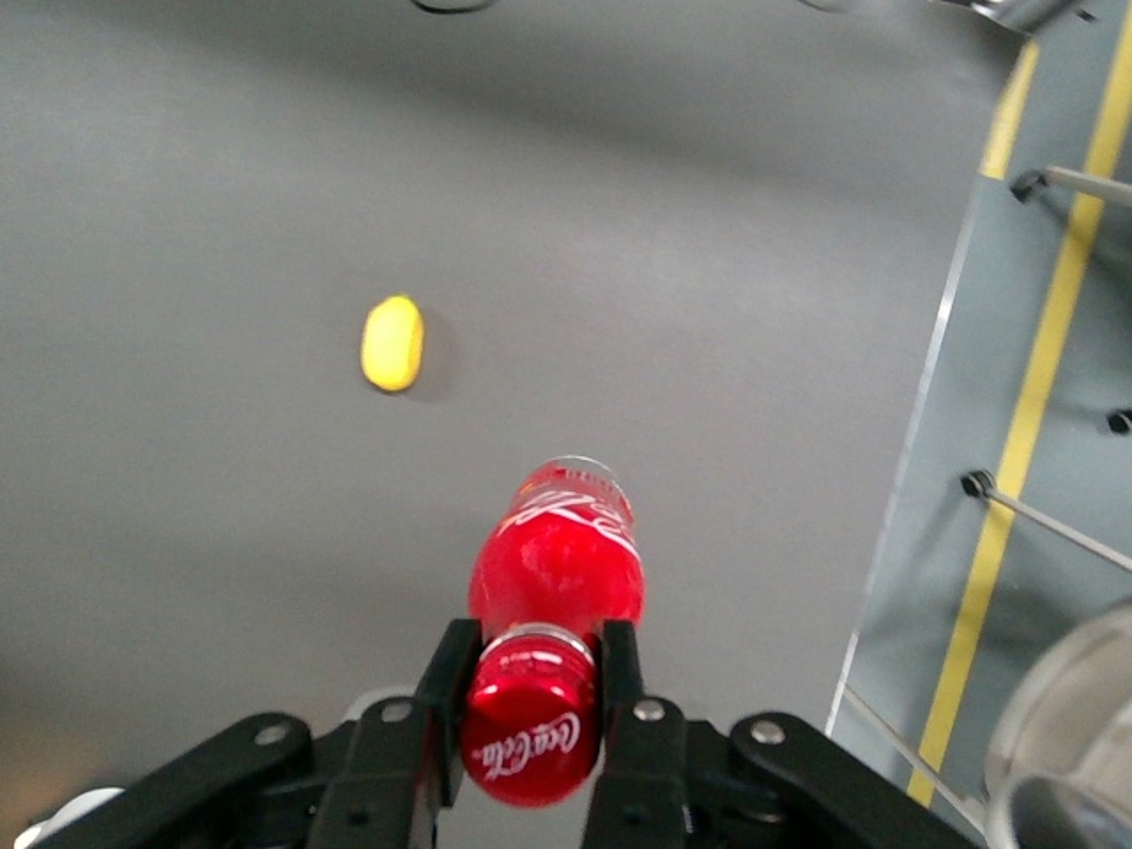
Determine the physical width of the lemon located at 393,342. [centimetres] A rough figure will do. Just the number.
6
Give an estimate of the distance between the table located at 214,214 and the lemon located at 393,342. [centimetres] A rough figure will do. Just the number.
22
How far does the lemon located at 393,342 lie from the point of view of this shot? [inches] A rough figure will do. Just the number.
24
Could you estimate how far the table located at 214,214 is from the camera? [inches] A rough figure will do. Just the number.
25
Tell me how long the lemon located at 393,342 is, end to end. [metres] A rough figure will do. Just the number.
0.09
